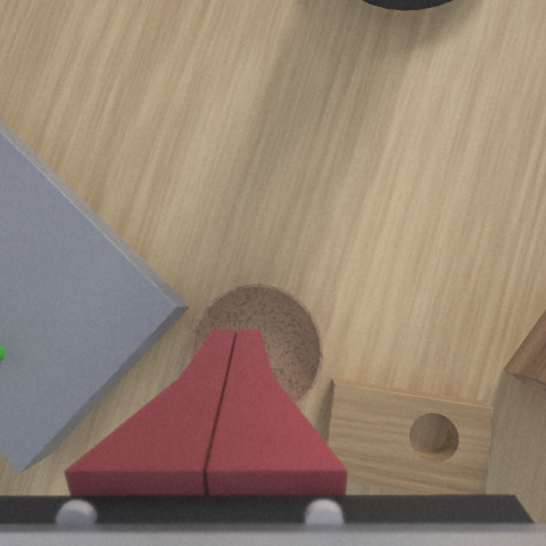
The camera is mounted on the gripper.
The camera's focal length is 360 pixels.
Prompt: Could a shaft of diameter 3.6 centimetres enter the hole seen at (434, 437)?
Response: nope

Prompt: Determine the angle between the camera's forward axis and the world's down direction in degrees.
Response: about 6°

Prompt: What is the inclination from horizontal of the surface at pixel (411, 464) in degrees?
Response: about 0°

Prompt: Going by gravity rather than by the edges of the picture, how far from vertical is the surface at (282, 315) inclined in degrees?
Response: about 90°

